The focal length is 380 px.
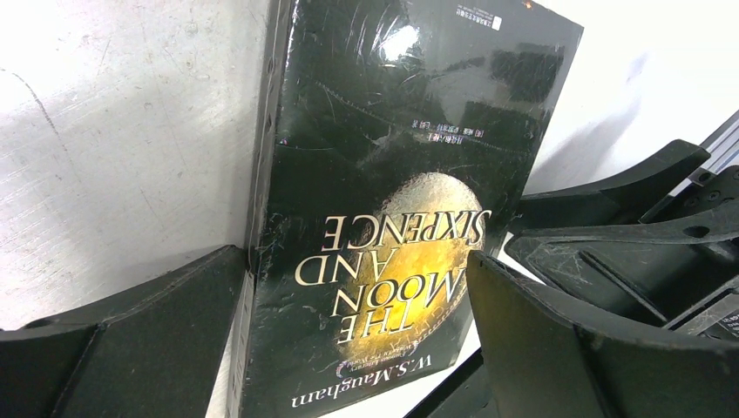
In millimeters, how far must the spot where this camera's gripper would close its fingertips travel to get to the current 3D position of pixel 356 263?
20

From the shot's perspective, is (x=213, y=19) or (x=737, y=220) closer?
(x=213, y=19)

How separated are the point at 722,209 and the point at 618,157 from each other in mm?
139

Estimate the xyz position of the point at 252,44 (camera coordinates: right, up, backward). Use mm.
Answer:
(-37, 55, -122)

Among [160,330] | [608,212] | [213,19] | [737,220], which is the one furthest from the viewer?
[608,212]

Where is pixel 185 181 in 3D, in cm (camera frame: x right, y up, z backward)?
(-6.2, 1.1, -12.9)

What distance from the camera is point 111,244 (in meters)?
0.124

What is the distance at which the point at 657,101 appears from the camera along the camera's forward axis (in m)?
0.296

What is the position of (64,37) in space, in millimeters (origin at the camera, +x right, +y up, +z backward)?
(-79, 46, -97)

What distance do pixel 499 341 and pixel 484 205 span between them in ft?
0.337

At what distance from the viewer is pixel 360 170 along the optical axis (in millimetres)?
149

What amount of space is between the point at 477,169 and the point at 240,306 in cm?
12.8

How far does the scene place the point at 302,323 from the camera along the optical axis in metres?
0.167

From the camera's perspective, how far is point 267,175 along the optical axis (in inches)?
5.19

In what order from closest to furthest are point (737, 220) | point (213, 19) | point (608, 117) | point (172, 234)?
point (213, 19), point (172, 234), point (737, 220), point (608, 117)

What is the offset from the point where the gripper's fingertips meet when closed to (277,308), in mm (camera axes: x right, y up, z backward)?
(-32, -22, -7)

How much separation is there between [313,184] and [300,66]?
0.041 m

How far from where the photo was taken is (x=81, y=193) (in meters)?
0.114

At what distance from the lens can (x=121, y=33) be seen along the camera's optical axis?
0.337ft

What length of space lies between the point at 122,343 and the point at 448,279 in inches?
6.52

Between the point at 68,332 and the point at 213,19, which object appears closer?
the point at 68,332

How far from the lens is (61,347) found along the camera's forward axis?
0.061m

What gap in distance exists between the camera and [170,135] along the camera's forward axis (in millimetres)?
120

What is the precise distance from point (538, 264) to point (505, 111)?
0.079 m

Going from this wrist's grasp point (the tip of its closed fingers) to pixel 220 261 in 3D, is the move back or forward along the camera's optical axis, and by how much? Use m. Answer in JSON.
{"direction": "back", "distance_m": 0.023}

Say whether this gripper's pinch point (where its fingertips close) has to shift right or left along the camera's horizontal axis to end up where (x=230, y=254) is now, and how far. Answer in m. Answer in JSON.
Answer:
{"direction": "left", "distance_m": 0.044}
